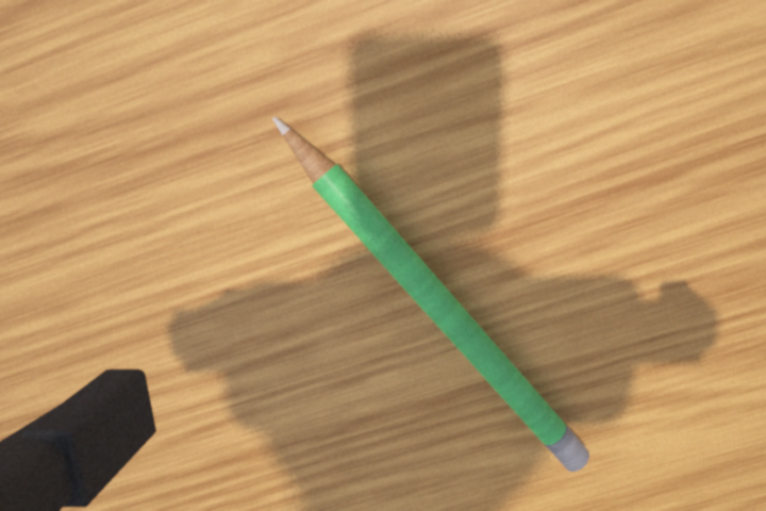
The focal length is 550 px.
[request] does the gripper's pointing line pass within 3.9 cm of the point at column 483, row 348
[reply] yes
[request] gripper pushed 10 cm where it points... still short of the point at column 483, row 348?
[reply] no
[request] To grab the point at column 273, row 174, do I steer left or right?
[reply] left
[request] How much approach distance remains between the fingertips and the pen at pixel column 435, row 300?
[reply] 5 cm
